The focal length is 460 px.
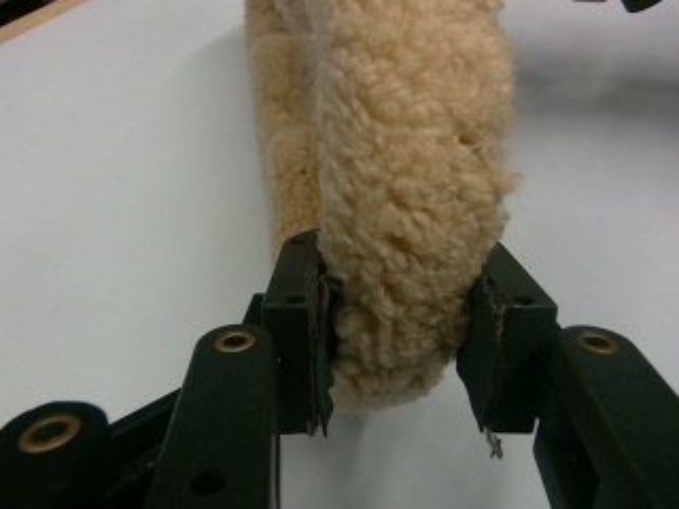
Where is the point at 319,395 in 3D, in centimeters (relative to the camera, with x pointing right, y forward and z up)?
(-0.3, 8.0, -2.5)

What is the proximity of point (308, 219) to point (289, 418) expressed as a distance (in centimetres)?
8.8

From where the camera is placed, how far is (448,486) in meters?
0.134

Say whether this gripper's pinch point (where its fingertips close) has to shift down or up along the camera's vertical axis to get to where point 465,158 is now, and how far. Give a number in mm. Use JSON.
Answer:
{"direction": "up", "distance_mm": 19}

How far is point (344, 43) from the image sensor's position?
0.248ft

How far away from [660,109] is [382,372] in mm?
243

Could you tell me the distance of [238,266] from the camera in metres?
0.195

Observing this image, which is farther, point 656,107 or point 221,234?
point 656,107

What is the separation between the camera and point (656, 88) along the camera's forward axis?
251 mm

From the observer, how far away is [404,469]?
5.44 inches

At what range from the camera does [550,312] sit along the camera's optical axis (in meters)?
0.073

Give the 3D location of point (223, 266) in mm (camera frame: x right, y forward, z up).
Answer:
(-49, 196, -5)

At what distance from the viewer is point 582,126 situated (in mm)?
235

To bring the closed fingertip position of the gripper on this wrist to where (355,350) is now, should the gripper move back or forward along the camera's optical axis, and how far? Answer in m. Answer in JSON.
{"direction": "back", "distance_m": 0.024}

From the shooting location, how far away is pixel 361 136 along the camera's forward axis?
0.254 ft

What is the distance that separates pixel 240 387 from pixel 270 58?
16.8cm

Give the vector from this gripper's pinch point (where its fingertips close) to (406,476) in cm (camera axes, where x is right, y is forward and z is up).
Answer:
(0.9, 2.6, -6.4)

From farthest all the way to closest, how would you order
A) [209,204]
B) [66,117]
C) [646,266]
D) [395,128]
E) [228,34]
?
[228,34] > [66,117] > [209,204] > [646,266] > [395,128]

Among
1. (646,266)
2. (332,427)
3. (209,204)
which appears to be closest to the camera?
(332,427)

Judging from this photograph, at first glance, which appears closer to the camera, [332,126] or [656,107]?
[332,126]

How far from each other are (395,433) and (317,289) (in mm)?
83

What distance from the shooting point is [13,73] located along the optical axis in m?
0.325

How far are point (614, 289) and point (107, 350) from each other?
193 mm

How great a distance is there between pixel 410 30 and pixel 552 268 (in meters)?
0.133

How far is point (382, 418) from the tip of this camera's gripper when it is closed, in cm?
6.3

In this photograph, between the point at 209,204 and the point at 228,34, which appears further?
the point at 228,34

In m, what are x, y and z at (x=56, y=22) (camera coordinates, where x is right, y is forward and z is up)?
(-0.232, 0.378, 0.191)
